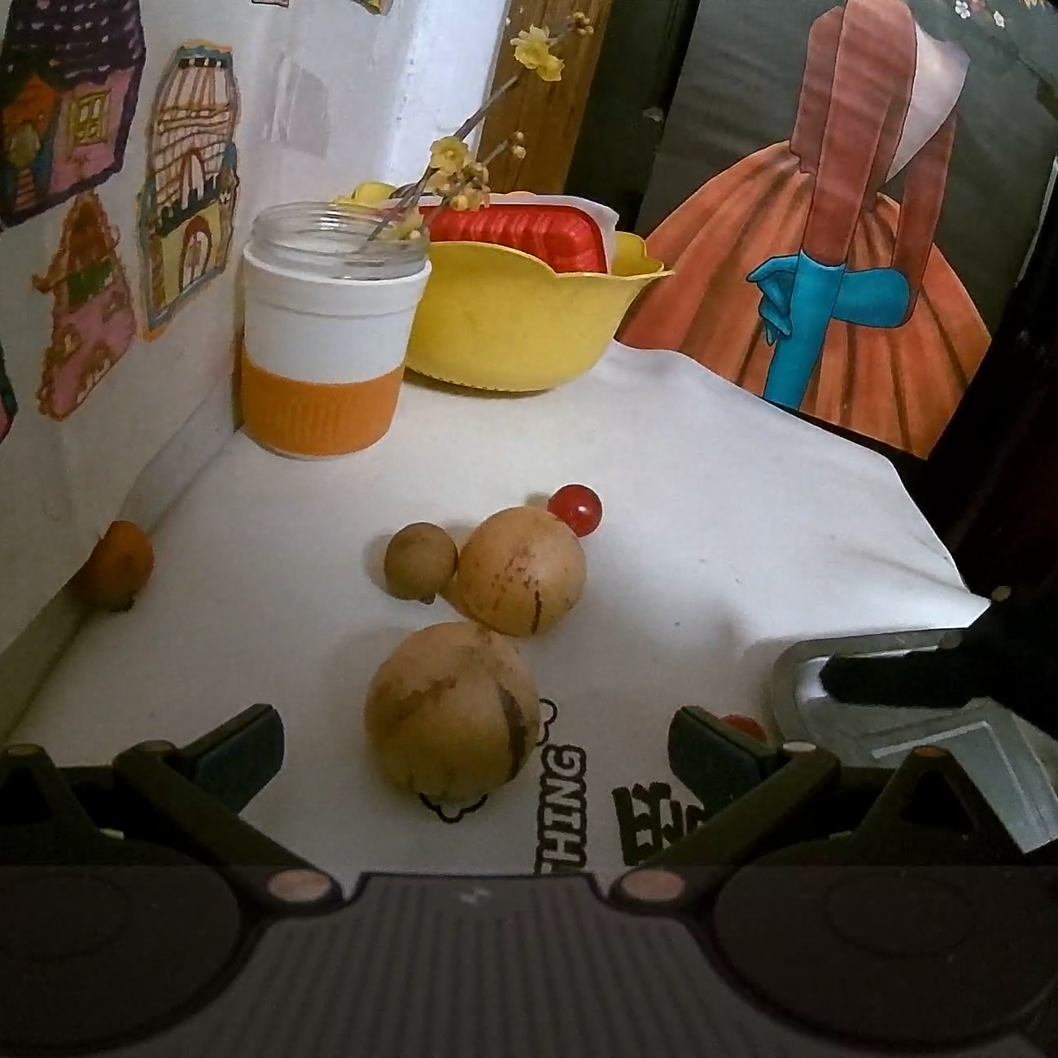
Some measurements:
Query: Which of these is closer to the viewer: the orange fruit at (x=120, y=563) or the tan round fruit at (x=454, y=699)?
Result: tan round fruit
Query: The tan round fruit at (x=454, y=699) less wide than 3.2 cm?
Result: No
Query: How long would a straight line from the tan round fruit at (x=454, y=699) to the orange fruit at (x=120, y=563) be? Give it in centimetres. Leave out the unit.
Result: 11.6
